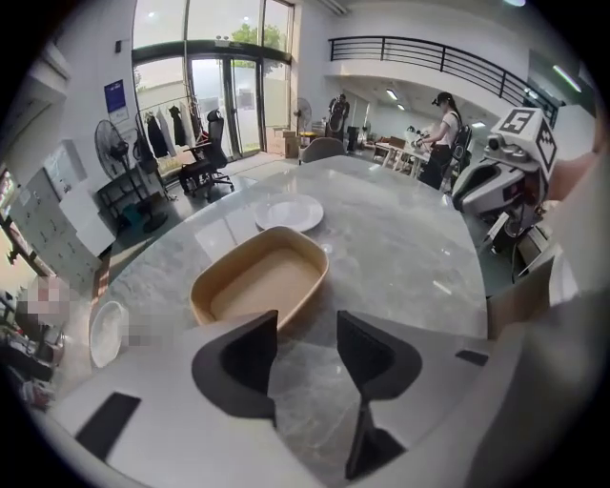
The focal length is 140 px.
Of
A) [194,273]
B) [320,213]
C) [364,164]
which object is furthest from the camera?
[364,164]

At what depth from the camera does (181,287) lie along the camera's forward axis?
18.8 centimetres

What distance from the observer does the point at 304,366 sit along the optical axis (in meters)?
0.136

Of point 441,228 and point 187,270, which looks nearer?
point 187,270

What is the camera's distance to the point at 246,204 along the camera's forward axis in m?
0.349

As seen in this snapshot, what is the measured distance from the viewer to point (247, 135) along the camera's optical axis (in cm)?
294.2

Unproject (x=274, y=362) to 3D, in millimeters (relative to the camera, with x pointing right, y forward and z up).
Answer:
(-38, 137, -139)

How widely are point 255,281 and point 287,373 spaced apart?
13.1cm

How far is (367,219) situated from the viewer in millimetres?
327

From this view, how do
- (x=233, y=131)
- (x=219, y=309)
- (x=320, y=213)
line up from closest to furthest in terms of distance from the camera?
(x=219, y=309), (x=320, y=213), (x=233, y=131)

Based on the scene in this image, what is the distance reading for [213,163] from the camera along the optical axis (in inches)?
64.68

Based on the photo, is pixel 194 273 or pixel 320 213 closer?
pixel 194 273

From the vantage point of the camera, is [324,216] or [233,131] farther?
[233,131]

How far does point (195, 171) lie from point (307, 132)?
10.878 feet

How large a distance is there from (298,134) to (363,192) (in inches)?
161.65

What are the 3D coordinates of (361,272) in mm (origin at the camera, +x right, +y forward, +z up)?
(88, 228, -48)

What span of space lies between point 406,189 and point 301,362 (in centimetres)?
63.8

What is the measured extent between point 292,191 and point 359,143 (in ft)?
21.814

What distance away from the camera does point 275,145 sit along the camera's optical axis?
3176 millimetres

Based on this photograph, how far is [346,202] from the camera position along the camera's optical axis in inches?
14.73

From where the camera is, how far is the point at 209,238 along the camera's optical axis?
0.866 ft

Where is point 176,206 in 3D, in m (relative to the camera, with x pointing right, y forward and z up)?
(-2.028, 1.740, 0.573)

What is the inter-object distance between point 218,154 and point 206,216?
202.4 cm
